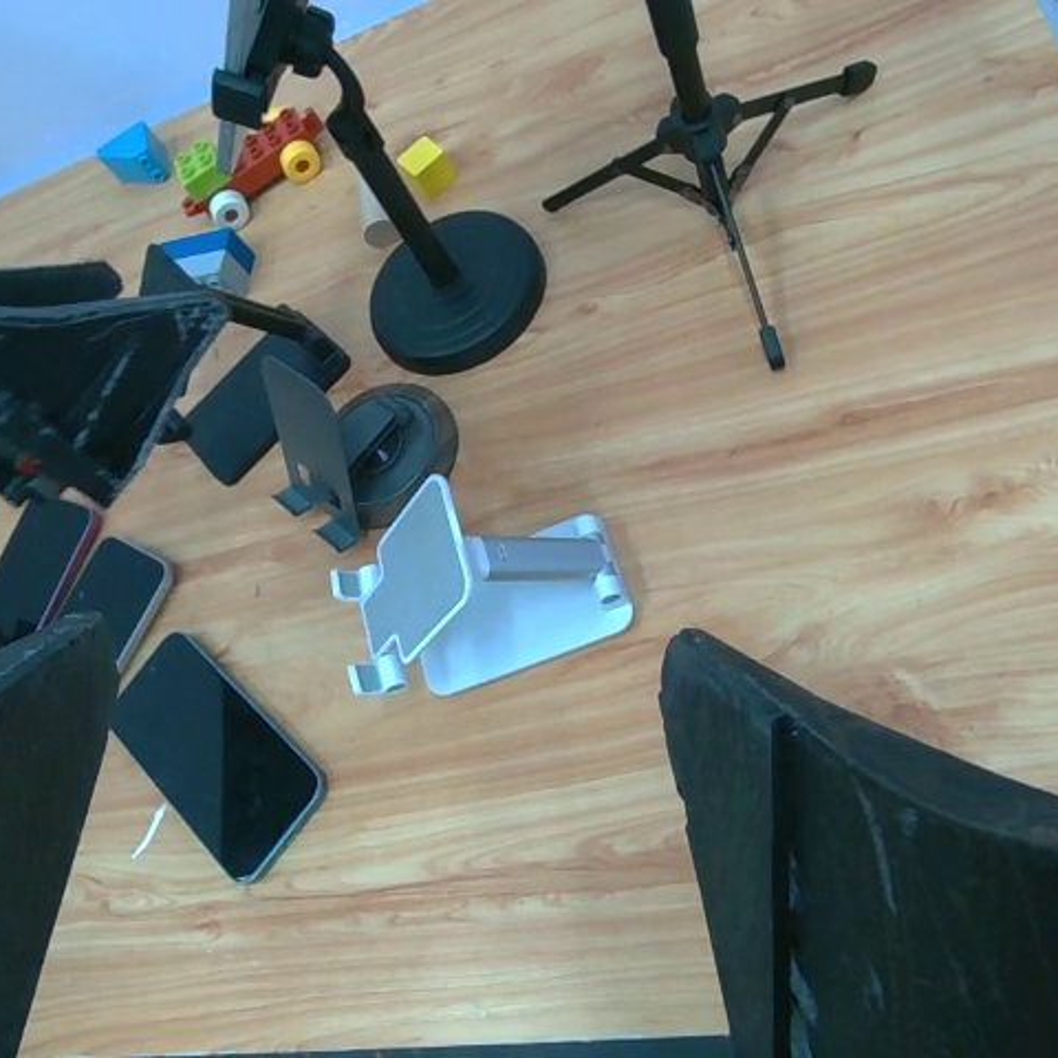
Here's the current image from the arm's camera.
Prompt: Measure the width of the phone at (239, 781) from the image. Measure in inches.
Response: roughly 2.9 inches

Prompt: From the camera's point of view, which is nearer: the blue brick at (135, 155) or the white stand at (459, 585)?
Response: The white stand, it seems.

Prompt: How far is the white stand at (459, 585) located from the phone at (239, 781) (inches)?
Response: Straight line: 7.6 inches.

